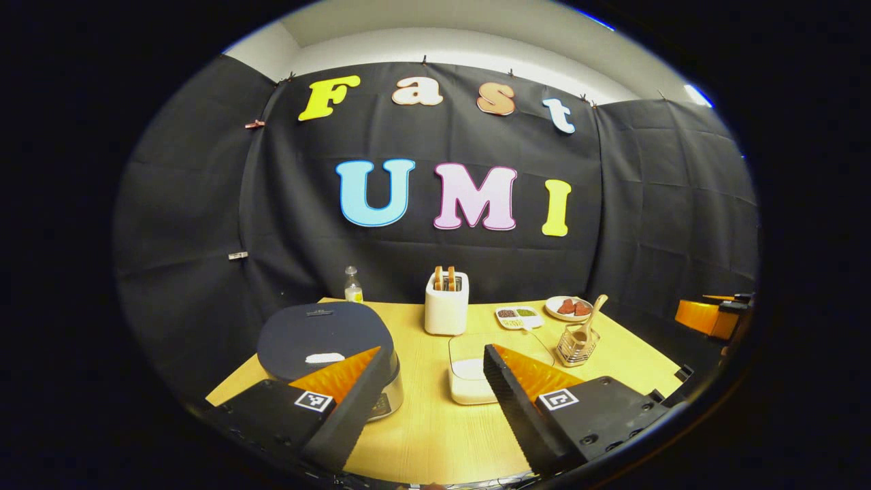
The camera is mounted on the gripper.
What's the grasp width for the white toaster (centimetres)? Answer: 11.6
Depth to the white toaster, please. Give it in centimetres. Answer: 56.0
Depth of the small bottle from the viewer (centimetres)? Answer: 69.9
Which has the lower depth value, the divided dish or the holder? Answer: holder
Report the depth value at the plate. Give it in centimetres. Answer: 71.5
